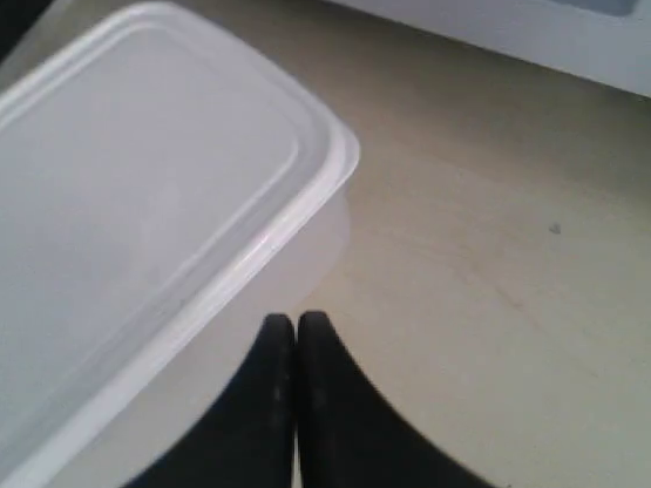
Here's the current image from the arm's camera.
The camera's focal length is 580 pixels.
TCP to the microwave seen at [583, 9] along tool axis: 116mm
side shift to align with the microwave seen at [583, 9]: right by 105mm
